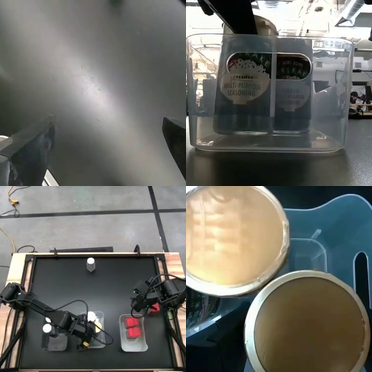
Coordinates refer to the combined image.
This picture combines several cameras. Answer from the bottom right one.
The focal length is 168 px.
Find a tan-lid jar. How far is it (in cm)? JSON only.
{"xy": [308, 321], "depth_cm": 7.5}
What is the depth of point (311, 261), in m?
0.199
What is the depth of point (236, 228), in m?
0.075
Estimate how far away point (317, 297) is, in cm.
7.7
